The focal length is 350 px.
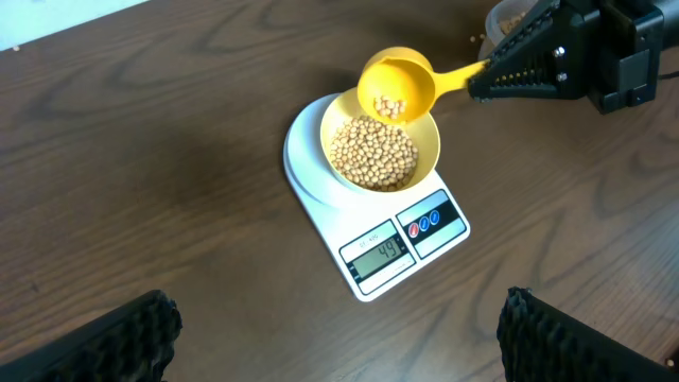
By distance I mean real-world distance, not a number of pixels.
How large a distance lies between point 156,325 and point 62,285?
0.340 metres

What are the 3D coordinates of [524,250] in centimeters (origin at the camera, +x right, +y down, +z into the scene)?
(21.5, 7.1, 40.6)

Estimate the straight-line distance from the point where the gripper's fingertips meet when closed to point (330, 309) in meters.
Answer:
0.277

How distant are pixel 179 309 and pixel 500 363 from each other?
335mm

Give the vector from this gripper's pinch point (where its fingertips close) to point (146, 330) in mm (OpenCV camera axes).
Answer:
(-47, 1, -11)

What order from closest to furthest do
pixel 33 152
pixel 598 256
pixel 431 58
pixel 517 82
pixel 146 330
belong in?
pixel 146 330, pixel 517 82, pixel 33 152, pixel 598 256, pixel 431 58

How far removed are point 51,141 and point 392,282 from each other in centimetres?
40.7

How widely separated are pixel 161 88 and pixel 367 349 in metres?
0.385

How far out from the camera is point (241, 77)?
439mm

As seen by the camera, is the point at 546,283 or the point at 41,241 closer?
the point at 41,241

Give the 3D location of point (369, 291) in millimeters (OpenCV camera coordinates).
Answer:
(28, 102, 353)

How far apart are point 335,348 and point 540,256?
26.2 centimetres

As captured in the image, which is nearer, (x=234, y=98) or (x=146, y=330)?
(x=146, y=330)

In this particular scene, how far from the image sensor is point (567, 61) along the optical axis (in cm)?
23.1

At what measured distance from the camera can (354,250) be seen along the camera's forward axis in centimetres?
36.0

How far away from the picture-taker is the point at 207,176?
15.34 inches

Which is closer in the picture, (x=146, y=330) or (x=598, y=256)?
(x=146, y=330)

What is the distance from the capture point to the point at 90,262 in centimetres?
34.5

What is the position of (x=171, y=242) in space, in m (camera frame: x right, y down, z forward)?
(-0.180, 0.054, 0.361)

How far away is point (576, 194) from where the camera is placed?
0.440 m

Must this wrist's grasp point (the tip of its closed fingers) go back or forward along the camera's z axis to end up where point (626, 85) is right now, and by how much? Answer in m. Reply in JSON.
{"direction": "forward", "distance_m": 0.117}

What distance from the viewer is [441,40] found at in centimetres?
50.0

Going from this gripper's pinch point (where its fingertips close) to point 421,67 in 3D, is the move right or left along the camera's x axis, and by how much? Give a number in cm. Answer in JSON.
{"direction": "right", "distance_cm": 6.2}

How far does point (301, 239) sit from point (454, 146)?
0.226m

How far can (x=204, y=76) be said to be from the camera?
0.433 metres

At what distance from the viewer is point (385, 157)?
0.365 m

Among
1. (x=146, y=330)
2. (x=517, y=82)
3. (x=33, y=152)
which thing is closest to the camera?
(x=146, y=330)
